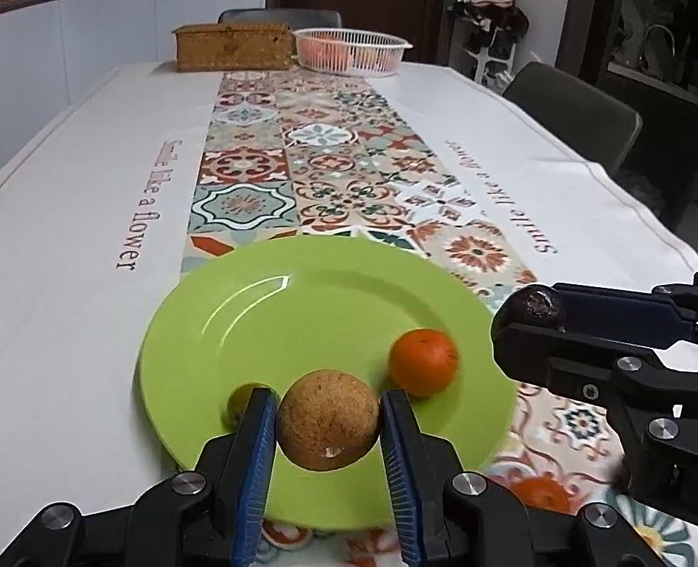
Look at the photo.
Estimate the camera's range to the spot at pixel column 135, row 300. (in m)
0.294

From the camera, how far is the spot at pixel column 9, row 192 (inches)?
15.9

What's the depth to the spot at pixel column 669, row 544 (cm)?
17.4

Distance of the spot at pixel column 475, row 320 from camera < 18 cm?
No.

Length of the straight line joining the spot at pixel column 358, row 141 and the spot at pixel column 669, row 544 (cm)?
54.2

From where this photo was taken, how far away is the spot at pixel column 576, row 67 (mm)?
1609

